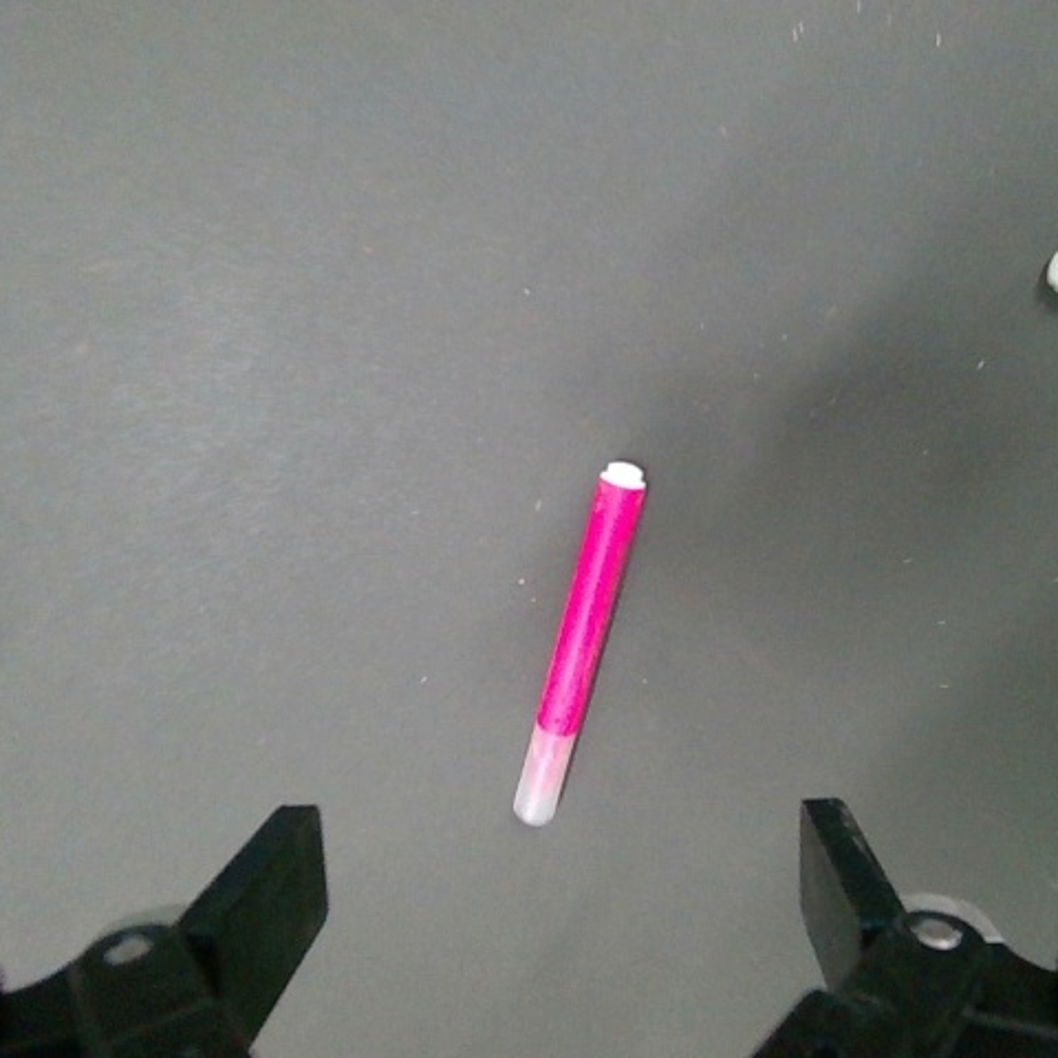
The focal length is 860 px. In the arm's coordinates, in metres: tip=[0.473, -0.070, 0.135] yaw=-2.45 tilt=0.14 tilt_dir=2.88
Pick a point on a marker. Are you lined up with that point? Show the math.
Marker: pixel (585, 627)
Spot straight below the gripper: (557, 643)
Error right in the picture ≈ 0.010 m
Error up in the picture ≈ 0.007 m
Picture right, in the arm's axes = (cos(yaw), sin(yaw)) = (cos(-2.45), sin(-2.45)) = (-0.770, -0.638)
Picture up, in the arm's axes = (-sin(yaw), cos(yaw)) = (0.638, -0.770)
Move = error right × picture right + error up × picture up = 0.010 × (-0.770, -0.638) + 0.007 × (0.638, -0.770) = (-0.003, -0.012) m
Target = tip + move = (0.473, -0.070) + (-0.003, -0.012) = (0.470, -0.082) m
Length of the move = √((-0.003)² + (-0.012)²) = 0.012 m
Lined up (within 0.02 m)? 0.012 < 0.02, so yes
